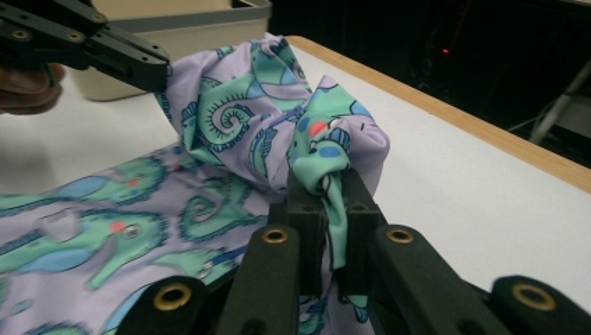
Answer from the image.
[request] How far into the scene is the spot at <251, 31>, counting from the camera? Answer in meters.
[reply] Somewhere near 0.411 meters.
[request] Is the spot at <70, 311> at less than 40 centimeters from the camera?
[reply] Yep
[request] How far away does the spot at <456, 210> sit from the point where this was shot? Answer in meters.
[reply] 0.263 meters.
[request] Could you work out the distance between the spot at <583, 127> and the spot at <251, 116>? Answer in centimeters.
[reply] Around 165.4 centimeters, point to point.
